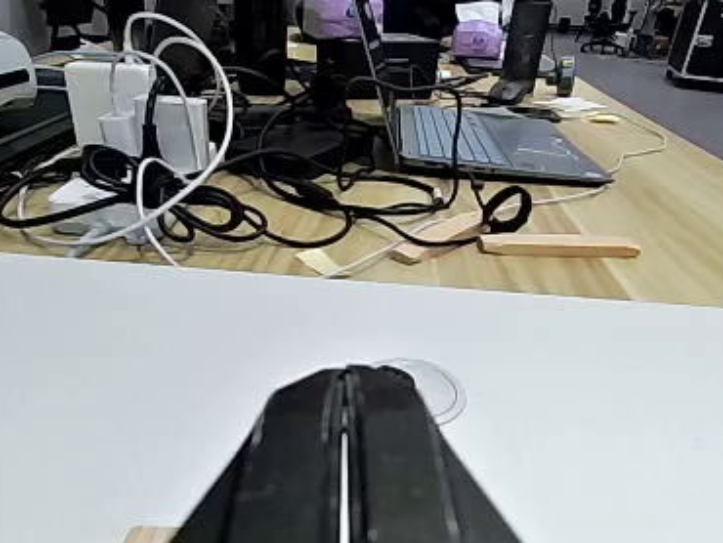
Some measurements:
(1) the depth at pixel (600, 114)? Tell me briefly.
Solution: Seen from the camera, pixel (600, 114) lies at a depth of 109.5 centimetres.
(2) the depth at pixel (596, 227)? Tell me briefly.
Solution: Seen from the camera, pixel (596, 227) lies at a depth of 57.1 centimetres.
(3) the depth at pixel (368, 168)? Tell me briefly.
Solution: Seen from the camera, pixel (368, 168) lies at a depth of 68.7 centimetres.
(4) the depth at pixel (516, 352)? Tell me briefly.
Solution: Seen from the camera, pixel (516, 352) lies at a depth of 34.5 centimetres.
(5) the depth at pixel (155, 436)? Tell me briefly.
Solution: Seen from the camera, pixel (155, 436) lies at a depth of 25.9 centimetres.
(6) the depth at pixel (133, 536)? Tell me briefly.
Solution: Seen from the camera, pixel (133, 536) lies at a depth of 18.9 centimetres.
